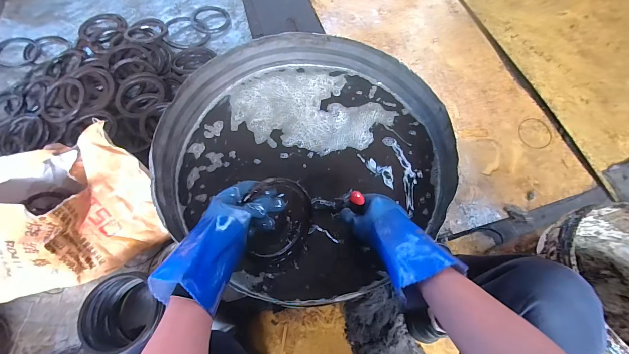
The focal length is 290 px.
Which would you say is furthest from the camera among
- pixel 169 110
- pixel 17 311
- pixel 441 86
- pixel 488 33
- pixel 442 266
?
pixel 488 33

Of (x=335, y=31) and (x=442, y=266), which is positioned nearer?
(x=442, y=266)

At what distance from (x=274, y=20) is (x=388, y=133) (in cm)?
76.4

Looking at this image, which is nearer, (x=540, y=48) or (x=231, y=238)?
(x=231, y=238)

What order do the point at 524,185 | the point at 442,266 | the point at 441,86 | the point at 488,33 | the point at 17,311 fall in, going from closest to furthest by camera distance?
the point at 442,266 < the point at 17,311 < the point at 524,185 < the point at 441,86 < the point at 488,33

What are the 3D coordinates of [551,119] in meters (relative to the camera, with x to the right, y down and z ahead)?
(0.827, -0.200, 1.007)

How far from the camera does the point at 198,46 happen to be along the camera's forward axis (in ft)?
3.351

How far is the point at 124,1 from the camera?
1.077m

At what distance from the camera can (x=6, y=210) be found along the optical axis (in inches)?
22.53

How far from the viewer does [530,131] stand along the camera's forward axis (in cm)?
99.8

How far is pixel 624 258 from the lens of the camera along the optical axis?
25.86 inches

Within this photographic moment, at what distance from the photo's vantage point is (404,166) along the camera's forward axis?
611 millimetres

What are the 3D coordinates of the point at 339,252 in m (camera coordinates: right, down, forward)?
(0.048, 0.142, 0.546)

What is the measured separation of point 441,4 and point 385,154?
96.9 centimetres

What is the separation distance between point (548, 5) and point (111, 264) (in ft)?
5.880

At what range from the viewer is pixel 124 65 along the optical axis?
2.923 ft

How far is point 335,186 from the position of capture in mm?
590

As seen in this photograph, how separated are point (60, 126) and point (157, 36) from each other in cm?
42.1

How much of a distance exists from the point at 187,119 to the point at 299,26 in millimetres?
745

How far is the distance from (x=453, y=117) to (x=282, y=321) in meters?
0.852

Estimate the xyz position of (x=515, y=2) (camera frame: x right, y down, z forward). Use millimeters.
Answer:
(847, -735, 1216)

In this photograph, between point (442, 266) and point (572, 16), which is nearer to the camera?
point (442, 266)

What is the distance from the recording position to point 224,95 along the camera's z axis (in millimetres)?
662
